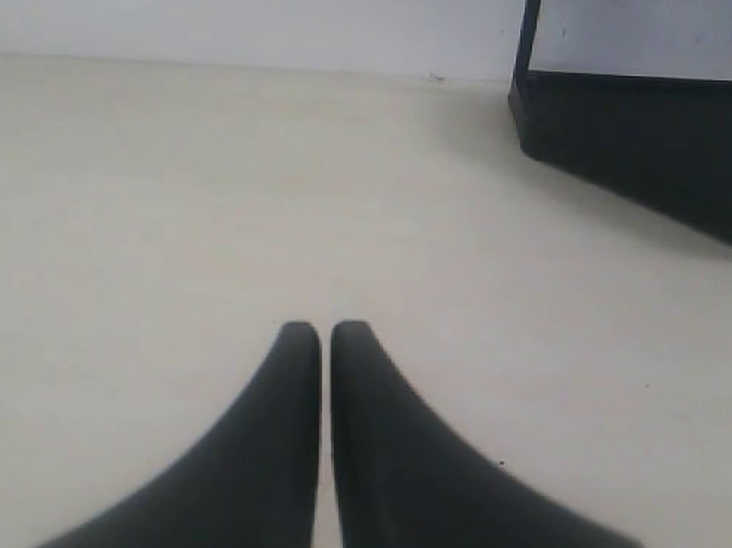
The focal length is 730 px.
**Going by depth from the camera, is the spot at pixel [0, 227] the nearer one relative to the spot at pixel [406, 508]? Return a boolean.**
False

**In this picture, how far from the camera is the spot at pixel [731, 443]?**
Looking through the camera, the spot at pixel [731, 443] is about 0.352 m away.

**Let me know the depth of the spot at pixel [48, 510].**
Relative to the camera, the spot at pixel [48, 510] sits at a depth of 0.307 m.

